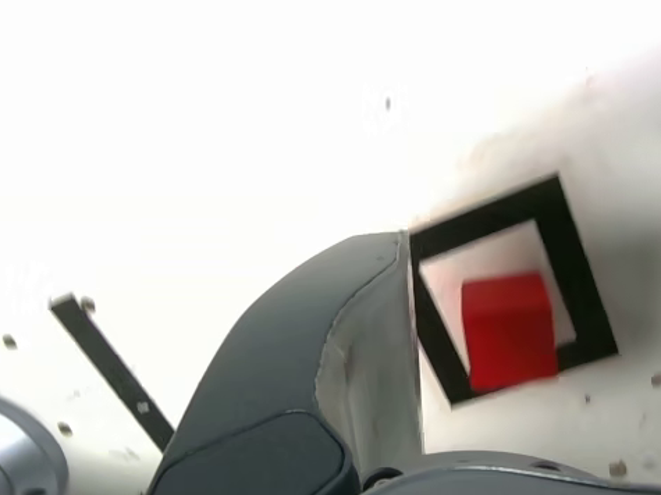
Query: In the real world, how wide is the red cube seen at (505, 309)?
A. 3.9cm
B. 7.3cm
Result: A.
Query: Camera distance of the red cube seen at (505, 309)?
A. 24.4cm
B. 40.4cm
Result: A.
